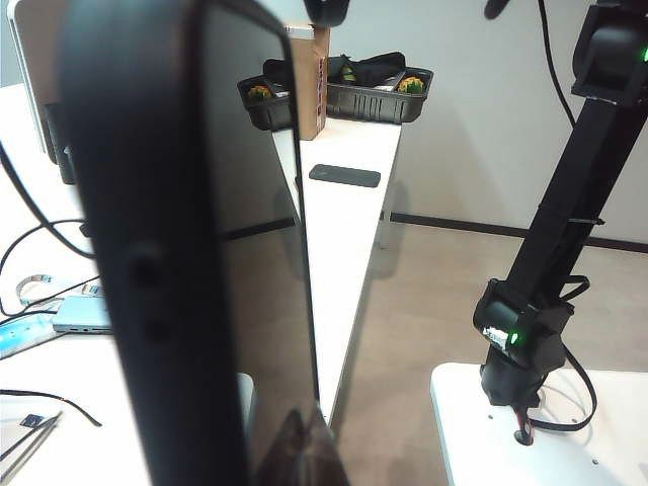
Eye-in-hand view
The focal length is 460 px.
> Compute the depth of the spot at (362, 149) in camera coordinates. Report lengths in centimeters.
128.1 cm
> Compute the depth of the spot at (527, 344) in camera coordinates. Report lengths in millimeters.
440 mm
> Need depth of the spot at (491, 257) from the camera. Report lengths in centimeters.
223.5 cm
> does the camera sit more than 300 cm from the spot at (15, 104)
no
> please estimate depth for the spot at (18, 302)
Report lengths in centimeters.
63.0 cm
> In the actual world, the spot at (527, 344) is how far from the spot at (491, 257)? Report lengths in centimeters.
188.8 cm
